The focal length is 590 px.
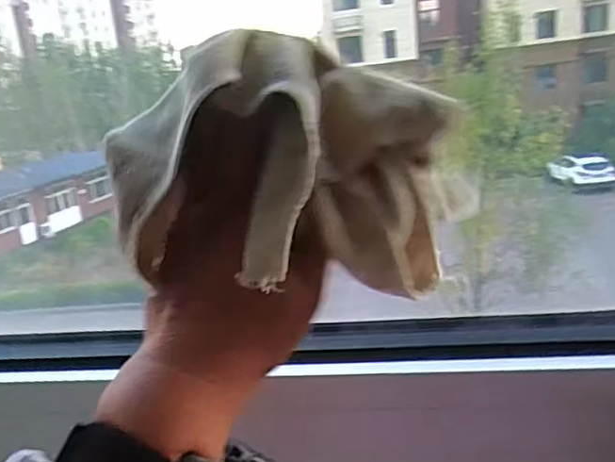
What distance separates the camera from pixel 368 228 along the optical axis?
0.279 m

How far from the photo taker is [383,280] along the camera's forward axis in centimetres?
28.3

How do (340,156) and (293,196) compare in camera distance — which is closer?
(293,196)

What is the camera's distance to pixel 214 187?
289mm

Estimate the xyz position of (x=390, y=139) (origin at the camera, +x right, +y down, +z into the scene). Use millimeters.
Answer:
(36, -41, 265)

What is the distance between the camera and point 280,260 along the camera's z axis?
240mm

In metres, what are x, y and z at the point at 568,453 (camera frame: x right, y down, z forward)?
(0.309, 0.263, 0.726)

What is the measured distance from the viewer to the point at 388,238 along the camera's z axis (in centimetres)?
28.1

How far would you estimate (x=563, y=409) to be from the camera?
71.7 cm

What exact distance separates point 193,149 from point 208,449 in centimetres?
14.2

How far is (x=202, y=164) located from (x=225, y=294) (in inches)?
2.67

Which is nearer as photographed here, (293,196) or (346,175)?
(293,196)

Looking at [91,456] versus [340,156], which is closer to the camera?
[91,456]

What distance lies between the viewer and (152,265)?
295 millimetres

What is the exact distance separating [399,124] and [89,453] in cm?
19.1

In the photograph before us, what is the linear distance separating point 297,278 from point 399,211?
0.058 metres

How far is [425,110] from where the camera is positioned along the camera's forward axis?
264 millimetres

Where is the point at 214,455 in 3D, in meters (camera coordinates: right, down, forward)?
(-0.041, 0.098, 0.256)

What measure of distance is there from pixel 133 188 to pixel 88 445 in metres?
0.111

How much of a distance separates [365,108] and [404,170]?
3.4 cm

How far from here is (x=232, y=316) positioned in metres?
0.272
